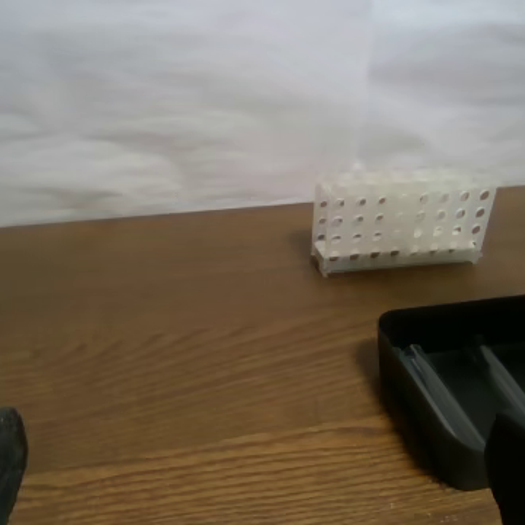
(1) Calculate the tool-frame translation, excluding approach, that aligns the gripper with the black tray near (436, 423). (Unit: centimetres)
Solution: The in-plane displacement from the gripper axis to the black tray near (436, 423) amounts to 10.4 centimetres right and 13.3 centimetres down.
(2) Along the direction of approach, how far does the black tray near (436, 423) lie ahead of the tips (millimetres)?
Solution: The gripper's remaining advance to be level with the black tray near (436, 423) is 139 millimetres.
